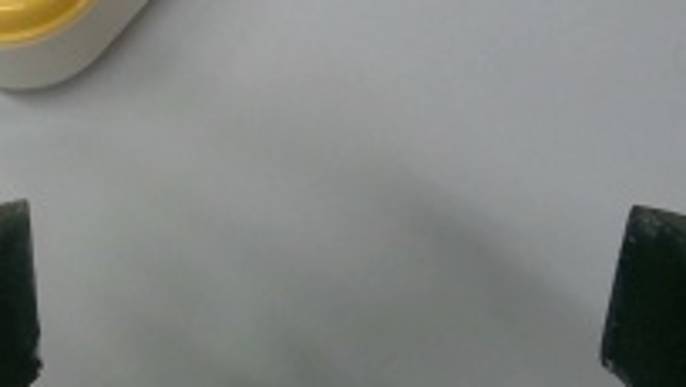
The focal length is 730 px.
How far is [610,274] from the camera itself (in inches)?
7.14

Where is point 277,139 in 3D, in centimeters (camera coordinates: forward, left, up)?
(18.5, 1.7, 1.3)

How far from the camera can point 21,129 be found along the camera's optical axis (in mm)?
176

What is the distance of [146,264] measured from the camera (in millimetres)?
166

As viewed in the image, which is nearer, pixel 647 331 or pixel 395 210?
pixel 647 331

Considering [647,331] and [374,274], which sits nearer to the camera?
[647,331]

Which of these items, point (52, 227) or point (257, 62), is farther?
point (257, 62)

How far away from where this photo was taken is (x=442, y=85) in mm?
198

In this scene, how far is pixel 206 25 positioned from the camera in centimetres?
19.7

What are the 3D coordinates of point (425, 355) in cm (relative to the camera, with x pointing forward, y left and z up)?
(16.7, -1.8, -3.6)

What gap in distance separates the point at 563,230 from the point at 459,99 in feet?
0.139

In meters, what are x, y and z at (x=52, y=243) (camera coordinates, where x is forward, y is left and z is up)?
(0.165, 0.069, -0.012)

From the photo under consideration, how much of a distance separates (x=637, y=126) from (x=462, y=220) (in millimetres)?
56

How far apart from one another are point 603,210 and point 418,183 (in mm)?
46

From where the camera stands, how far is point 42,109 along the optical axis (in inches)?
7.07

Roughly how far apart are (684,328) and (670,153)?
12.4 centimetres

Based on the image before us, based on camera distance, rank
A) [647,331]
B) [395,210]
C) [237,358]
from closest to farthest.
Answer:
[647,331] < [237,358] < [395,210]

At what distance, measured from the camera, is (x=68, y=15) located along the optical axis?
0.154 m

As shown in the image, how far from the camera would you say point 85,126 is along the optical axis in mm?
179

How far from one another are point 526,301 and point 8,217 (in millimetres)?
125

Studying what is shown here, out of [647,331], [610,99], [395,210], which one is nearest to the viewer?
[647,331]

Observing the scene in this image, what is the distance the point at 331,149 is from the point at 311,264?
1.22 inches

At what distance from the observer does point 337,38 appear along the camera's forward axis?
0.657 ft
